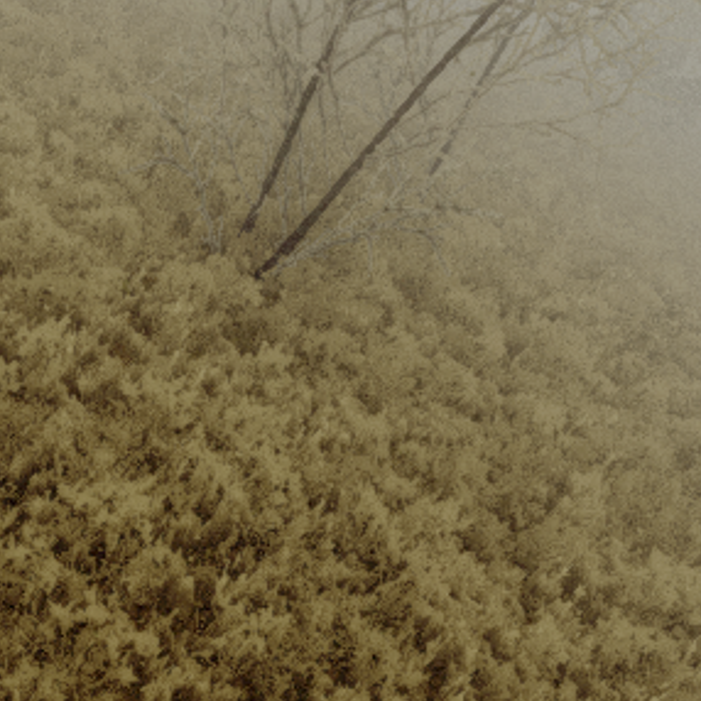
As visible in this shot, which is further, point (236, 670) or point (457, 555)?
point (457, 555)

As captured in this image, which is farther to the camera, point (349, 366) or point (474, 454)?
point (349, 366)

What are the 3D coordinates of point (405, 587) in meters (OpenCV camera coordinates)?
(0.43, 1.74, 6.59)

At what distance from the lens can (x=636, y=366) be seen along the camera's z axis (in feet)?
36.6

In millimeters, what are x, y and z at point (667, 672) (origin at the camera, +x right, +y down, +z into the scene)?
(2552, 2479, 6960)

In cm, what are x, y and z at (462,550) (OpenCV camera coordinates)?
(103, 174, 776)

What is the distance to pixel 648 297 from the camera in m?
13.5

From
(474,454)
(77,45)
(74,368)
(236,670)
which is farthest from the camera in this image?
(77,45)

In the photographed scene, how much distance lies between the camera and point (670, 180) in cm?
2476

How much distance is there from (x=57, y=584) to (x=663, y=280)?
13.7 meters

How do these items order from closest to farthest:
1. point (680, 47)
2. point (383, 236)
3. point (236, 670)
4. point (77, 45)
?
point (236, 670) → point (383, 236) → point (77, 45) → point (680, 47)

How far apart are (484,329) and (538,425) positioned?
156 cm

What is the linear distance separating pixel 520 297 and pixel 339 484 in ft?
19.8

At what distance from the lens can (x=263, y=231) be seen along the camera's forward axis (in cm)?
969

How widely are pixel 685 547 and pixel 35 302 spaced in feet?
22.2

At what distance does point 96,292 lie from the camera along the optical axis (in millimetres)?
7501

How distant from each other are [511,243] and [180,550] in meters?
9.54

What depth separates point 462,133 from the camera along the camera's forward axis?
18.3 metres

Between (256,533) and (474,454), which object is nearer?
(256,533)

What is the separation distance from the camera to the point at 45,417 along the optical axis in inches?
261

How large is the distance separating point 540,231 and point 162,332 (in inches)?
357

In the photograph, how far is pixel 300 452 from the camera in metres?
7.46

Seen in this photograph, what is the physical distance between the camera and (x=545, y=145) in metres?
22.1
